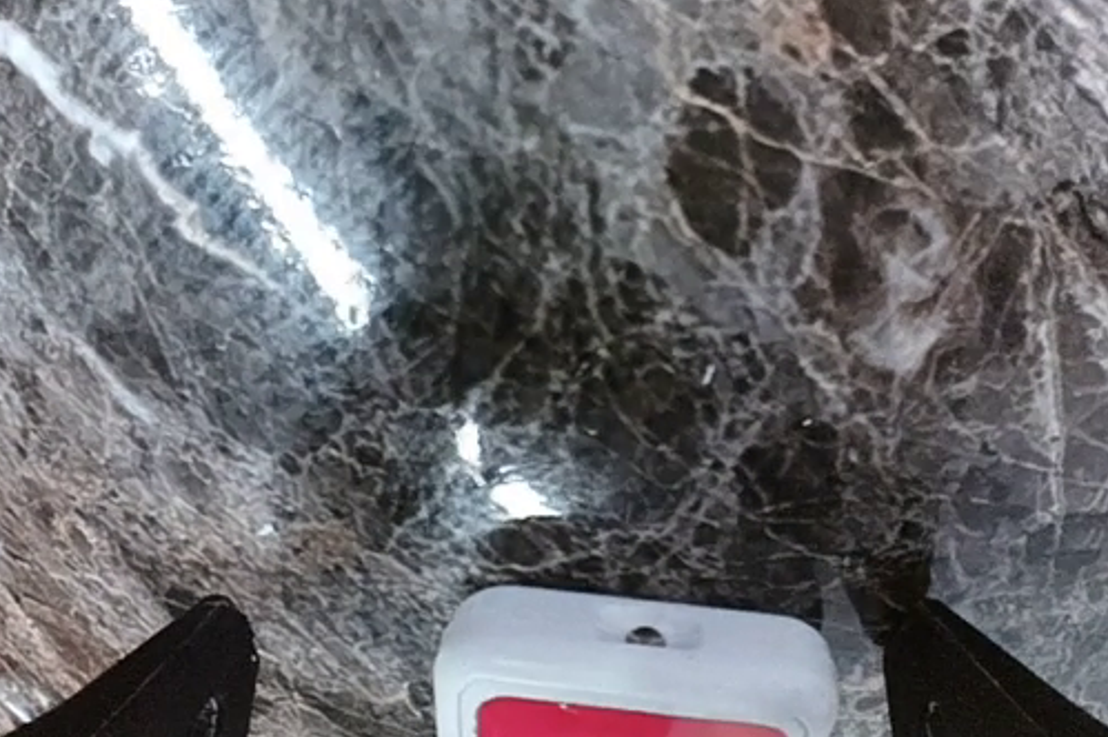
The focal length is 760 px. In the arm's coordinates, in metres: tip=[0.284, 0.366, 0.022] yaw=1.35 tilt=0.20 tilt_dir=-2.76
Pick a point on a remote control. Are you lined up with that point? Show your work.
Remote control: pixel (636, 695)
Spot straight below the gripper: (574, 654)
Gap right in the picture ~ 0.009 m
Gap up in the picture ~ 0.003 m
Picture right, in the arm's axes = (cos(yaw), sin(yaw)) = (cos(1.35), sin(1.35)) = (0.219, 0.976)
Picture up, in the arm's axes = (-sin(yaw), cos(yaw)) = (-0.976, 0.219)
Move = gap right * picture right + gap up * picture up = 0.009 * (0.219, 0.976) + 0.003 * (-0.976, 0.219) = (-0.001, 0.009) m
Target = tip + move = (0.284, 0.366) + (-0.001, 0.009) = (0.283, 0.375) m
Length of the move = sqrt((-0.001)**2 + 0.009**2) = 0.009 m
Lined up (within 0.02 m)? 0.009 < 0.02, so yes
